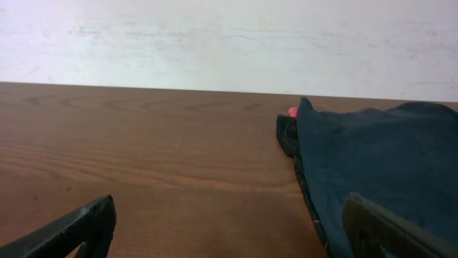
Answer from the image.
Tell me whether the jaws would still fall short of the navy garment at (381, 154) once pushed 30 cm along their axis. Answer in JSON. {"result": false}
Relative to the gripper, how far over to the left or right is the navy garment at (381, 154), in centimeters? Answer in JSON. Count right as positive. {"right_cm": 23.9}
